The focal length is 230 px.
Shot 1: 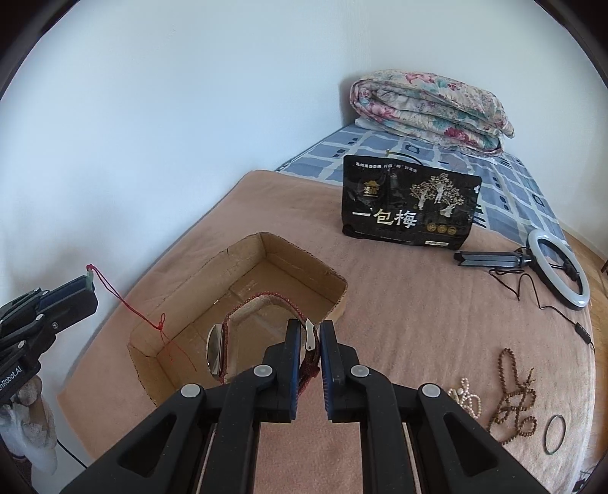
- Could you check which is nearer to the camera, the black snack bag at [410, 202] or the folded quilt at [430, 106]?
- The black snack bag is closer.
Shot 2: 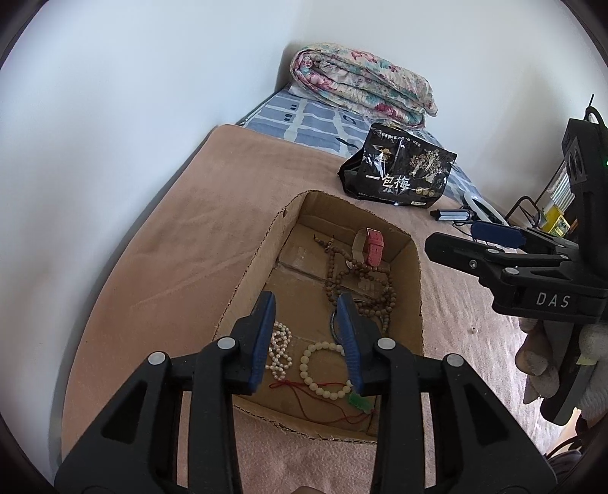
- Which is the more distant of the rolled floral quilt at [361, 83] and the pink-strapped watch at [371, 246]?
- It's the rolled floral quilt.
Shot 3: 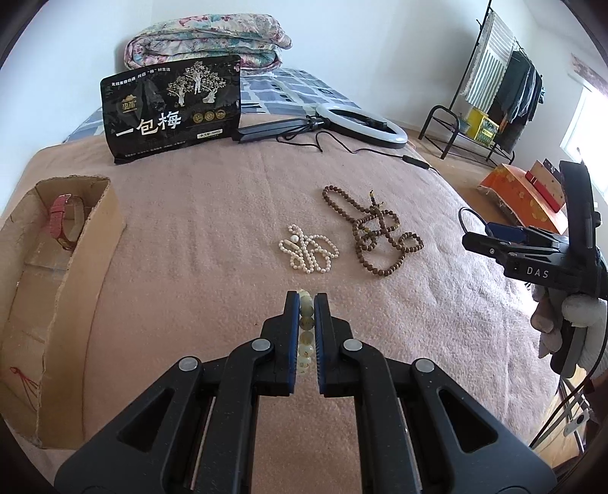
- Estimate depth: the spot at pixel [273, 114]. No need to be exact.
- Depth: 48 centimetres.
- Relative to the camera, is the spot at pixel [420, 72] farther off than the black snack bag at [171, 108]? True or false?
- true
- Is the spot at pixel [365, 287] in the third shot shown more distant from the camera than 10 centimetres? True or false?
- true
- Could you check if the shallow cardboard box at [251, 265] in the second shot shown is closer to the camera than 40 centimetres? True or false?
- true
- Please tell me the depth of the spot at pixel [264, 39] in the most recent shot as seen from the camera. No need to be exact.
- Its depth is about 72 centimetres.
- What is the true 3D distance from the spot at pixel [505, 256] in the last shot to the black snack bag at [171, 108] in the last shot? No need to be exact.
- Roughly 47 centimetres.
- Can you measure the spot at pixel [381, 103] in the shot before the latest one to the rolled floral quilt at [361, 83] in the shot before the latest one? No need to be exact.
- It's about 14 centimetres.
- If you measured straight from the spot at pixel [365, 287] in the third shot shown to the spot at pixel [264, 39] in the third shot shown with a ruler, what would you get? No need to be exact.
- About 105 centimetres.
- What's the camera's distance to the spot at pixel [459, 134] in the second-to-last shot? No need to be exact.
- About 138 centimetres.
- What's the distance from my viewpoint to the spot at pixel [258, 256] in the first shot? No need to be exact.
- 37 centimetres.
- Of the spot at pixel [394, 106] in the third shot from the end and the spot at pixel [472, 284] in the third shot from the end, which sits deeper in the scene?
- The spot at pixel [394, 106] in the third shot from the end is the more distant one.
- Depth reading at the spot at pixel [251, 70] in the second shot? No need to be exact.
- Roughly 54 centimetres.
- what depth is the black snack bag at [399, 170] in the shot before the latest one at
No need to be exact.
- It's 42 centimetres away.
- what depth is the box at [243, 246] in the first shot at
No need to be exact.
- It's about 34 centimetres away.
